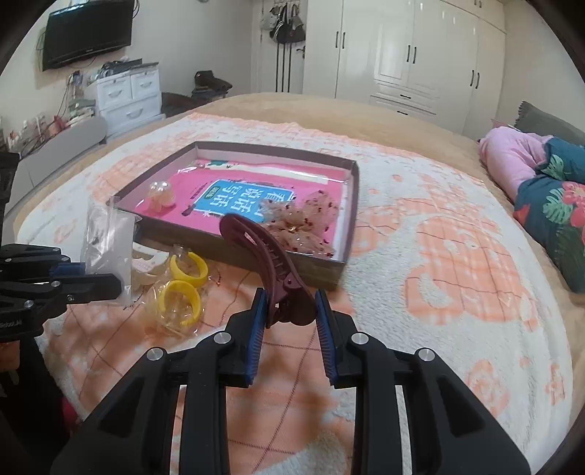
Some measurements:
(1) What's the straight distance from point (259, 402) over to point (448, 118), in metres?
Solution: About 2.894 metres.
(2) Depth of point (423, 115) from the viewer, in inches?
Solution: Close to 75.6 inches.
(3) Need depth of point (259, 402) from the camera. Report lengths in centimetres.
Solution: Depth: 11.8 centimetres.
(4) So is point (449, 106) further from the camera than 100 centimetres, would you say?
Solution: yes
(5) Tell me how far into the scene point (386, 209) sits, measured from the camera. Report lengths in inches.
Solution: 11.5 inches.
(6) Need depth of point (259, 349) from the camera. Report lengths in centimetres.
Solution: Its depth is about 8.2 centimetres.
